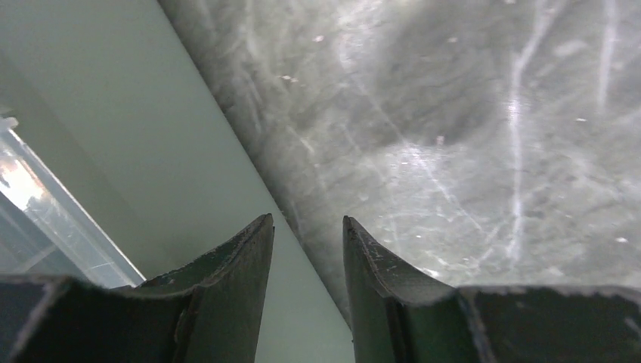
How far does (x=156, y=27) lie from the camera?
16.5 cm

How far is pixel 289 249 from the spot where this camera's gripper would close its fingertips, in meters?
0.079

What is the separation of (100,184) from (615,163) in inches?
8.51

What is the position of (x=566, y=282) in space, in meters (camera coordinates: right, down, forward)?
(0.136, 0.055, 0.178)

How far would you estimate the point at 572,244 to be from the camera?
0.165m

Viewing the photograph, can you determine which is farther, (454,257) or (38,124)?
(454,257)

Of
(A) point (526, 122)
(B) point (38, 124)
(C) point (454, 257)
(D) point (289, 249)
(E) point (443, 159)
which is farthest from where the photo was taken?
(D) point (289, 249)

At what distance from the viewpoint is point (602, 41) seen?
119 mm

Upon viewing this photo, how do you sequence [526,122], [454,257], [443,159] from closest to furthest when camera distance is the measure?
1. [526,122]
2. [443,159]
3. [454,257]

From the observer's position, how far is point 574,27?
11.9cm

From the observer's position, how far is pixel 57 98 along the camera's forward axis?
12.4 cm

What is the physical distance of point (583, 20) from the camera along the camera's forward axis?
0.384 ft

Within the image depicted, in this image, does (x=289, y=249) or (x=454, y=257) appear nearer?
(x=454, y=257)

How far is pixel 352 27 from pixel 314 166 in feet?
0.260

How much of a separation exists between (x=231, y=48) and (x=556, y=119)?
157mm

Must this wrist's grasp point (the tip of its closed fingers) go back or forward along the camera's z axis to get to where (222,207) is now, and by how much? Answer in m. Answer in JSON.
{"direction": "forward", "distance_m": 0.030}

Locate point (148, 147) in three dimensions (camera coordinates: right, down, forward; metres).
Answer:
(-0.079, -0.016, 0.150)

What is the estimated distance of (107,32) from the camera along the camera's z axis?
144 mm

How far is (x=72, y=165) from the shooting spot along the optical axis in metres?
0.125

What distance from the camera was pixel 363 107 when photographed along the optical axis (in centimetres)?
16.4

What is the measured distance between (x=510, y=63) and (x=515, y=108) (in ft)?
0.065

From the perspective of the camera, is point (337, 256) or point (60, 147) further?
point (337, 256)

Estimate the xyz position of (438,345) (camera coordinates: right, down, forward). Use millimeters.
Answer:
(14, 20, 39)

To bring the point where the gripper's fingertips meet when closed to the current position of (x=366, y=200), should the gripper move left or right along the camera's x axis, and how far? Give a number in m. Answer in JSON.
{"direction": "right", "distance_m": 0.034}

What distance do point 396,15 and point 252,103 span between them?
0.292 feet

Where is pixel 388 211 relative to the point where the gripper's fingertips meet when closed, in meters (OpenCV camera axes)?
(0.047, -0.001, 0.044)

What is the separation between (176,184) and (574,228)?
197 mm
